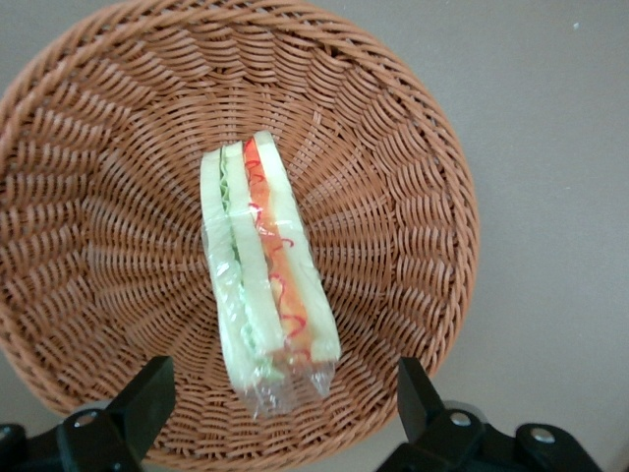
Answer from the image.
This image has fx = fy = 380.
### Operator question: how far should I jog the arm left/right and up/down to center on the basket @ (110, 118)?
(A) right 12 cm; down 12 cm
(B) left 12 cm; down 12 cm
(C) right 12 cm; up 12 cm
(D) left 12 cm; up 12 cm
D

### How far away along the pointing direction is the basket from the gripper fingertips?
(A) 2 cm
(B) 9 cm
(C) 5 cm
(D) 3 cm
B

